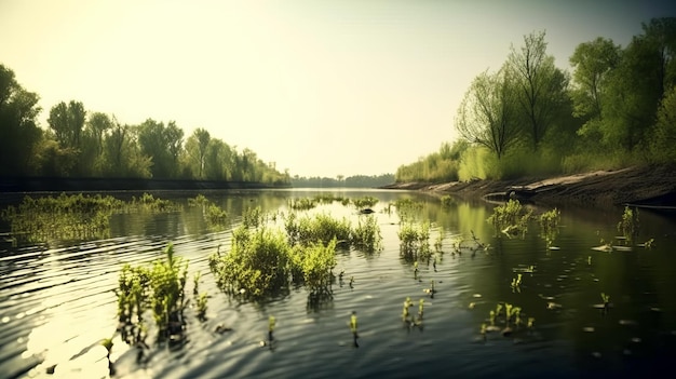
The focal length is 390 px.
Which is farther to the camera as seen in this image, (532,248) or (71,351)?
(532,248)

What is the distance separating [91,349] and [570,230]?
72.5 ft

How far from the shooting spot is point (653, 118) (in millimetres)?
40406

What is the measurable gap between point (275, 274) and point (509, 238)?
1306 centimetres

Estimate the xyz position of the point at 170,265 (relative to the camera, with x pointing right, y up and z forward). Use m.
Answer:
(-3.63, -1.63, 8.53)

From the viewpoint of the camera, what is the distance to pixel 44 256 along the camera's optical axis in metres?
16.0

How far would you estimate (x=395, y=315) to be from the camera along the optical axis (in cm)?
894

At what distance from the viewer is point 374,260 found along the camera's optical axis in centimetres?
1494

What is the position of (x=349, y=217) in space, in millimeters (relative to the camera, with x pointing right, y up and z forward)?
(896, -2218, 31172)

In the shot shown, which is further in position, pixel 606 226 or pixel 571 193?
pixel 571 193

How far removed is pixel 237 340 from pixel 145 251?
453 inches

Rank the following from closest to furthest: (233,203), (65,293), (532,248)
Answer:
(65,293) → (532,248) → (233,203)

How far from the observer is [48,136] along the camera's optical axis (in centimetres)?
7669

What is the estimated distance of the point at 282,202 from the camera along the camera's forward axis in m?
59.5

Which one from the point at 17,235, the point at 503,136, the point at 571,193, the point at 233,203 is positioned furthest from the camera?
the point at 503,136

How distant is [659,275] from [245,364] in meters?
12.1

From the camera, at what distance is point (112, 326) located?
27.7ft

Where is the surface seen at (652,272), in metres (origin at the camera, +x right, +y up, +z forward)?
(9.60, -2.53, 12.03)

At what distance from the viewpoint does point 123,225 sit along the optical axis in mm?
26328

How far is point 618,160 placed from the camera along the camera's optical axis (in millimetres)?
42406

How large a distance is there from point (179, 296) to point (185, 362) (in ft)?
8.30

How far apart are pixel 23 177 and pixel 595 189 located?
76.4m

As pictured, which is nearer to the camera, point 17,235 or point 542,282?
point 542,282
